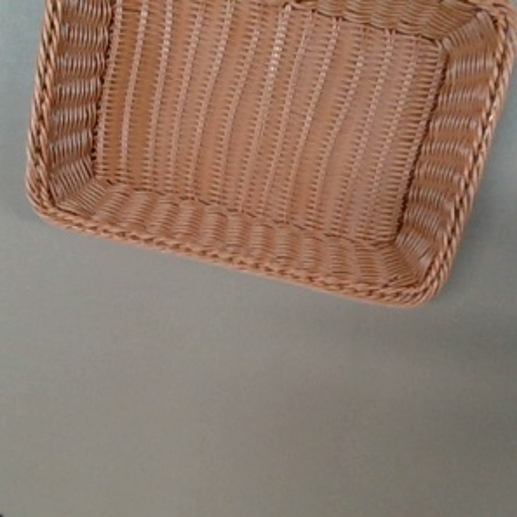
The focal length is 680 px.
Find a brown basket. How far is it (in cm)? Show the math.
Location: (263, 103)
Opposite edges: (41, 47), (485, 157)
Size in pixels = √((485 - 41)² + (157 - 47)²) = 457 px
Actual size ≈ 34.3 cm
Depth = focal length · actual size / size in pixels = 680 · 34.3 / 457 = 51.0 cm
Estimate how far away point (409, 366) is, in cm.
62.7
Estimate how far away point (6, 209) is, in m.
0.601
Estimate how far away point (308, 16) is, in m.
0.540
